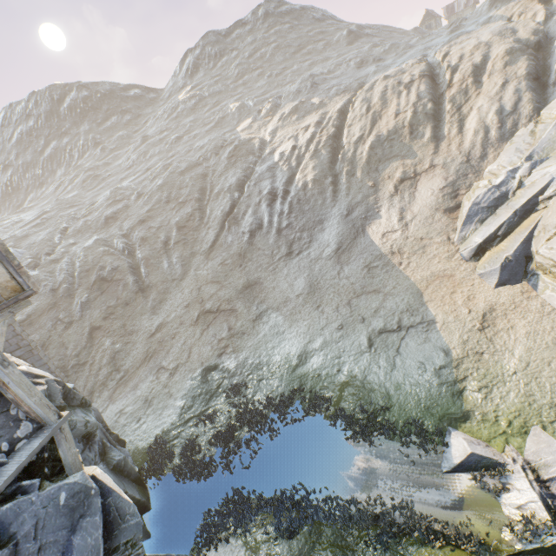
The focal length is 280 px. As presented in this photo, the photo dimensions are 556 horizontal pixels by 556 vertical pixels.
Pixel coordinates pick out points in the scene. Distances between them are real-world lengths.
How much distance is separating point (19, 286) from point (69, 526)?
225 inches

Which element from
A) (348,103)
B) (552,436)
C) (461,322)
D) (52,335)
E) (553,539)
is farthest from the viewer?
(348,103)

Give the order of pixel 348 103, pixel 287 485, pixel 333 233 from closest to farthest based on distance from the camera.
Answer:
pixel 287 485 < pixel 333 233 < pixel 348 103

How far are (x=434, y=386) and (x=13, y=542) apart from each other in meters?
13.0

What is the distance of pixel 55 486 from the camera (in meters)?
6.36

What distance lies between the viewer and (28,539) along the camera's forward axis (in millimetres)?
5930

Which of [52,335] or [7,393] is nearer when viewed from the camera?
[7,393]

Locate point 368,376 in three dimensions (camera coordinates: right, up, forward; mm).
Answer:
(4184, -4544, 12812)

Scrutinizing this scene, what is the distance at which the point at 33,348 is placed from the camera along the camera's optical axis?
16547 mm

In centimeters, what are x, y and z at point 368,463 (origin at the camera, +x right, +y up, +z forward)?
(323, -660, 990)

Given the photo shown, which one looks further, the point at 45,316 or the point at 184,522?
the point at 45,316

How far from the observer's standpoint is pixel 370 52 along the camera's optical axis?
52312mm

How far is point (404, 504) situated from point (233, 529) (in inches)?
223

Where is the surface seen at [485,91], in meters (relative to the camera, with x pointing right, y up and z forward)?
(16.18, 14.55, 21.70)

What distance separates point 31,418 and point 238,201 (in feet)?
88.7

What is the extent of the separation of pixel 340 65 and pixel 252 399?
60952 millimetres

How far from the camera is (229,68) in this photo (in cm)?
7681

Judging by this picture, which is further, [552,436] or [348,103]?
[348,103]

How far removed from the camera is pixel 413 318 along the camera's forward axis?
14.1 meters

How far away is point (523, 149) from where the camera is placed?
54.6 feet

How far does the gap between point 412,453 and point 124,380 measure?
18338mm

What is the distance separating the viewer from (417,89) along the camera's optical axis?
88.0 feet

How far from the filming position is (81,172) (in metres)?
63.2
